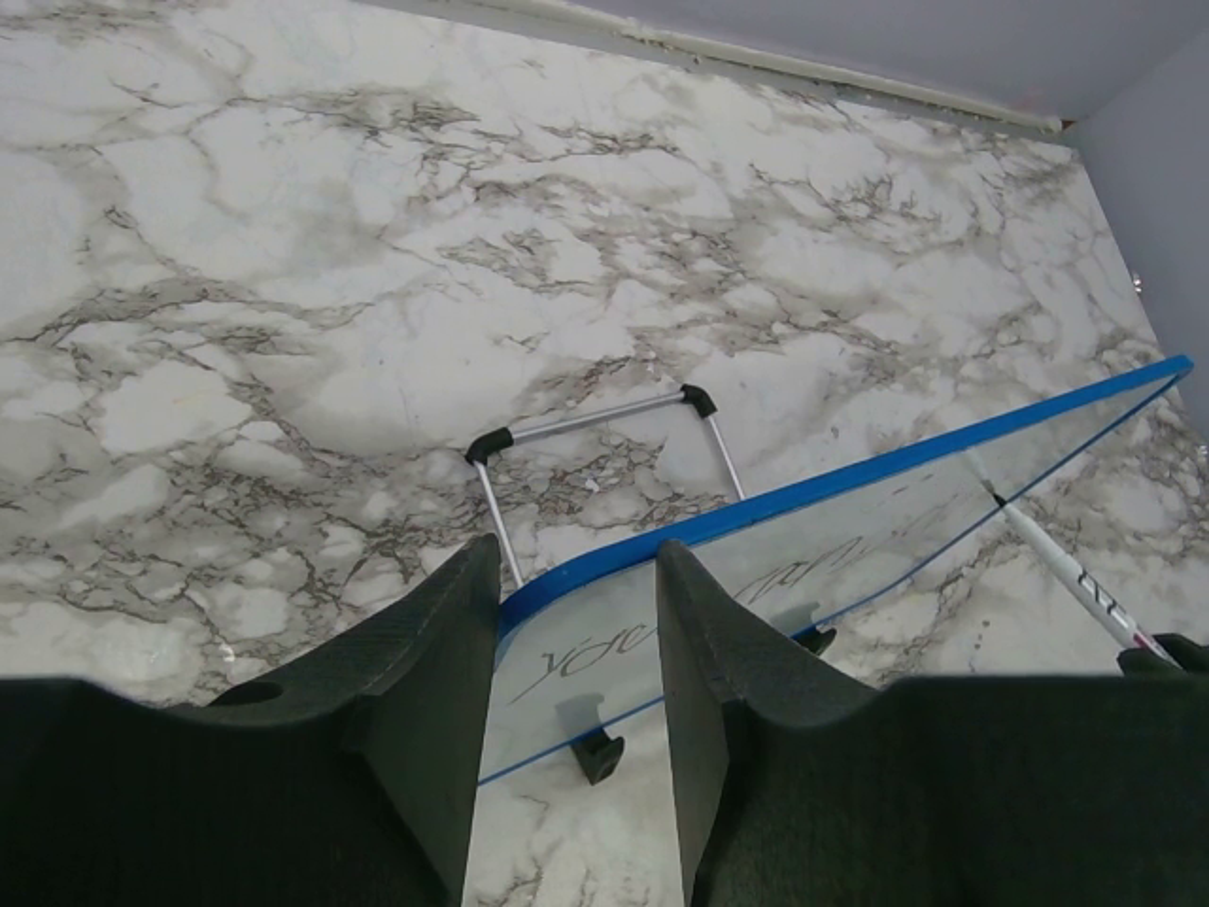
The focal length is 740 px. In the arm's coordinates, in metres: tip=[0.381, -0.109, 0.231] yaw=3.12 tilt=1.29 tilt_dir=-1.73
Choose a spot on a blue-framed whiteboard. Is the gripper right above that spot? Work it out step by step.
Blue-framed whiteboard: pixel (796, 537)
Where the gripper would land: (574, 557)
Offset right in the picture ≈ 0.075 m
Offset up in the picture ≈ 0.019 m
Picture right, in the arm's axes = (cos(yaw), sin(yaw)) = (cos(3.12), sin(3.12)) = (-1.000, 0.022)
Picture up, in the arm's axes = (-sin(yaw), cos(yaw)) = (-0.022, -1.000)
Move = offset right × picture right + offset up × picture up = 0.075 × (-1.000, 0.022) + 0.019 × (-0.022, -1.000) = (-0.075, -0.017) m
Target = tip + move = (0.381, -0.109) + (-0.075, -0.017) = (0.306, -0.126) m
Distance to move = √((-0.075)² + (-0.017)²) = 0.077 m
Lined up (within 0.02 m)? 0.077 ≥ 0.02, so no
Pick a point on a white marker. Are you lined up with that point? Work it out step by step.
White marker: pixel (1102, 605)
Where the gripper would land: (574, 557)
Offset right in the picture ≈ 0.242 m
Offset up in the picture ≈ 0.016 m (as if seen from straight overhead; perspective puts the point's pixel below the landing spot)
Picture right, in the arm's axes = (cos(yaw), sin(yaw)) = (cos(3.12), sin(3.12)) = (-1.000, 0.022)
Picture up, in the arm's axes = (-sin(yaw), cos(yaw)) = (-0.022, -1.000)
Move = offset right × picture right + offset up × picture up = 0.242 × (-1.000, 0.022) + 0.016 × (-0.022, -1.000) = (-0.242, -0.011) m
Target = tip + move = (0.381, -0.109) + (-0.242, -0.011) = (0.139, -0.120) m
Distance to move = √((-0.242)² + (-0.011)²) = 0.242 m
Lined up (within 0.02 m)? 0.242 ≥ 0.02, so no
